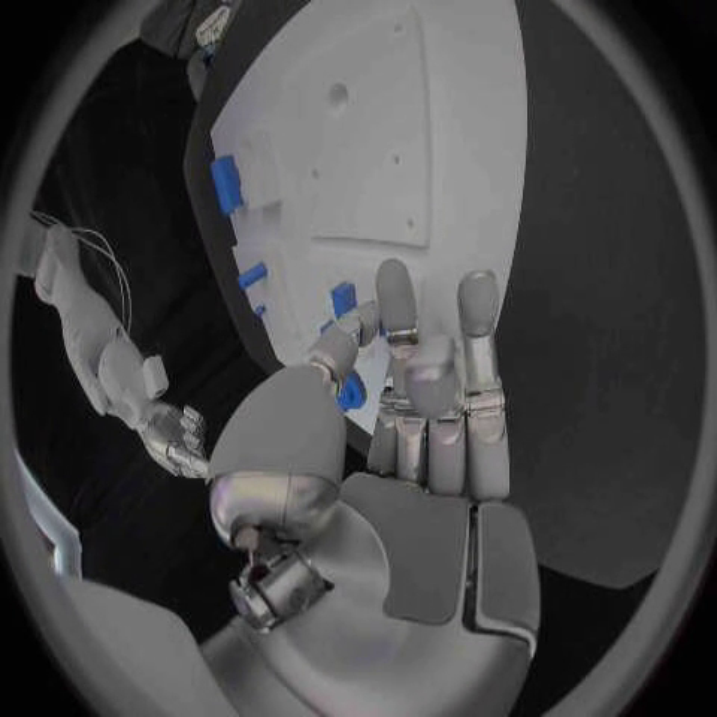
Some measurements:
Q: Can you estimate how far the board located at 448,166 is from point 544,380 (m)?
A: Straight line: 0.122 meters.
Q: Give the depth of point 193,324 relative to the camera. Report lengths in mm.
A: It's 892 millimeters away.
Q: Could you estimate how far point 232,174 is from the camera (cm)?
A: That's 18.4 centimeters.
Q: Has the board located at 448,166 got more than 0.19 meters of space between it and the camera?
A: No
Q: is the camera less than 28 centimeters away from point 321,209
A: Yes
